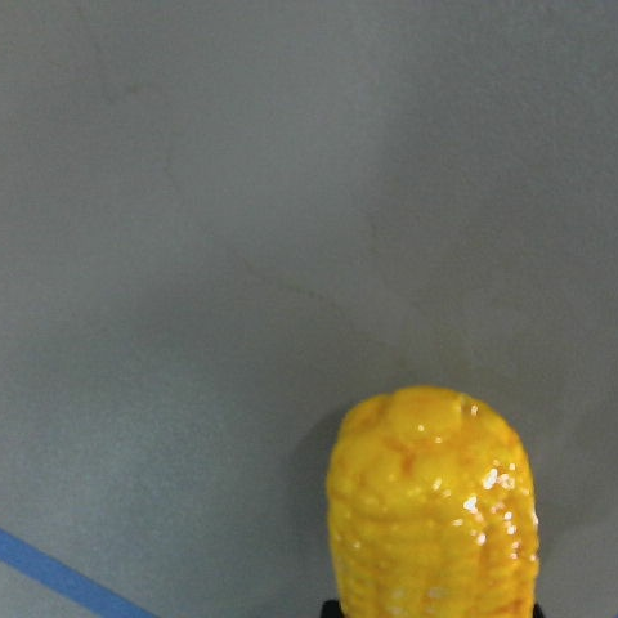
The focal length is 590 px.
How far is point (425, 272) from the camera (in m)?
0.138
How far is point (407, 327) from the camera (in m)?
0.143
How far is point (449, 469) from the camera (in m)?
0.124
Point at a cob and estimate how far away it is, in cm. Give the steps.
Pixel: (434, 534)
Edges: (328, 502), (533, 502)
Apparent size = 533 - 328 = 205 px
Actual size: about 4.5 cm
Depth = focal length * actual size / apparent size = 590 * 4.5 / 205 = 13.0 cm
